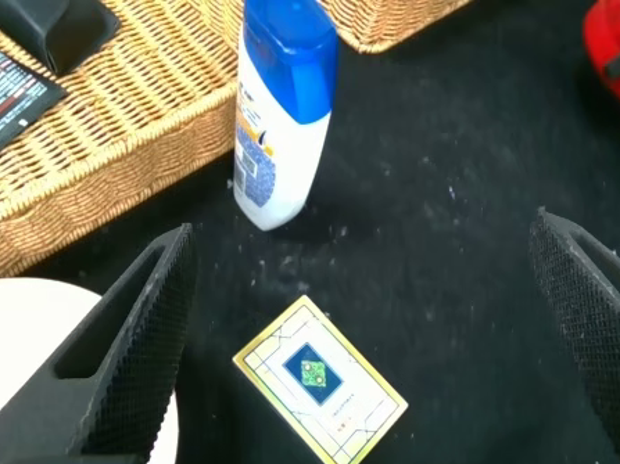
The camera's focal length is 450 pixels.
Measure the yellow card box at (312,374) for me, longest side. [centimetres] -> 9.5 centimetres
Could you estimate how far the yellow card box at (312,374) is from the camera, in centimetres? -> 27.6 centimetres
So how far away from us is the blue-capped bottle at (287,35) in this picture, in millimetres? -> 178 millimetres
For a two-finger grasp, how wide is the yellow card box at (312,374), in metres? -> 0.060 metres
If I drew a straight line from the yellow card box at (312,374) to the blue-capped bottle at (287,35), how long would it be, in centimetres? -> 19.1 centimetres
